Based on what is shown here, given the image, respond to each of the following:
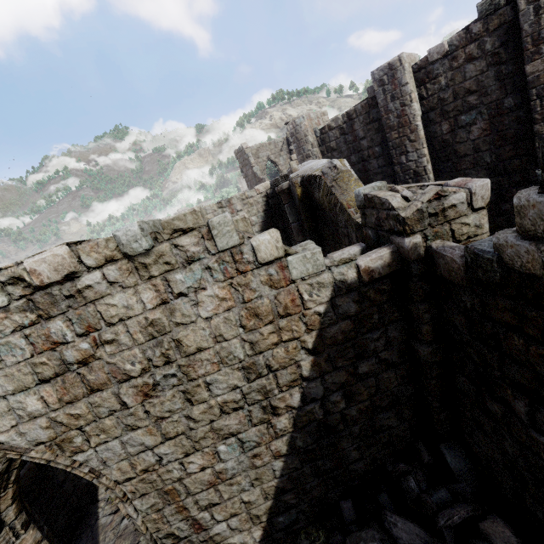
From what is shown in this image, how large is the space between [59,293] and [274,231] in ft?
9.90

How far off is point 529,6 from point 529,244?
951cm

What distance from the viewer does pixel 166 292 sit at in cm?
388

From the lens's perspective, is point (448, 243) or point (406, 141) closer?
point (448, 243)

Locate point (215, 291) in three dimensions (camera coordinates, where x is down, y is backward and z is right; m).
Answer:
(0.29, -3.98, -0.83)

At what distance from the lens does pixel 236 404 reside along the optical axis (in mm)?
4430

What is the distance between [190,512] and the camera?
4832 millimetres

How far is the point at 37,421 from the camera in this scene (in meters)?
3.94

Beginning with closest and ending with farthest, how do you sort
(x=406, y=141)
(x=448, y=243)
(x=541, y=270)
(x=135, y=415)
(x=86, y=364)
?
(x=541, y=270)
(x=448, y=243)
(x=86, y=364)
(x=135, y=415)
(x=406, y=141)

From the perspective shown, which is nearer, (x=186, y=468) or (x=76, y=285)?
(x=76, y=285)

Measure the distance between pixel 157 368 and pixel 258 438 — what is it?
2.13m

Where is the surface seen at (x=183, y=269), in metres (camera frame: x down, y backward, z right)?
(-0.04, -3.86, -1.26)

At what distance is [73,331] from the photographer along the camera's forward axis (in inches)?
149

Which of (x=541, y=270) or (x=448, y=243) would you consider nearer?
(x=541, y=270)

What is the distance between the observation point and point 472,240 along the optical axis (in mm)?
3977

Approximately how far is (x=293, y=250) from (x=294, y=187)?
458 centimetres

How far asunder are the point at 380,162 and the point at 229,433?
39.8 ft

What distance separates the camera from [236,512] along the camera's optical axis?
4988 millimetres

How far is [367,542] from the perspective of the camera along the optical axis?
419cm

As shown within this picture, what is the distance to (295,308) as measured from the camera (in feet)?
13.7

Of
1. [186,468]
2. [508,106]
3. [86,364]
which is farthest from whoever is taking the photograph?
[508,106]

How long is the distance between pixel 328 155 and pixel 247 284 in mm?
12092

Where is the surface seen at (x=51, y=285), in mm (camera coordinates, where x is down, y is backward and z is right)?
(175, -3621, -2936)
